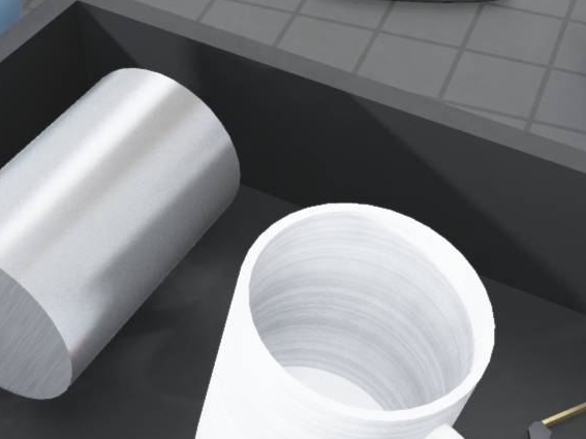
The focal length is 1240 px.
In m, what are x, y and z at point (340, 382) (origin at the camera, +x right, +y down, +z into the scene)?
(0.017, 0.059, 0.447)

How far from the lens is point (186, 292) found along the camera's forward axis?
1.694 ft

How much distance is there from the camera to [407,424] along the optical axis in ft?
1.111

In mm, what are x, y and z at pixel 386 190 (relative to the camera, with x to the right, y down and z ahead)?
(39, -12, 521)

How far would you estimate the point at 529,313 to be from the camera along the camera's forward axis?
508 millimetres

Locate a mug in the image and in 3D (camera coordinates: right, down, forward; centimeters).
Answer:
[74, 232], at (-7.2, 0.4, 41.2)

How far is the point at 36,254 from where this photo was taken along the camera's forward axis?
402 mm

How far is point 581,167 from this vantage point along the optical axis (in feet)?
1.525

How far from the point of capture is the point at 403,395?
1.404ft

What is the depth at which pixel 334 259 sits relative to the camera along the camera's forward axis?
39.9 cm

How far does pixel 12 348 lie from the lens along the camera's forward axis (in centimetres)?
42.3
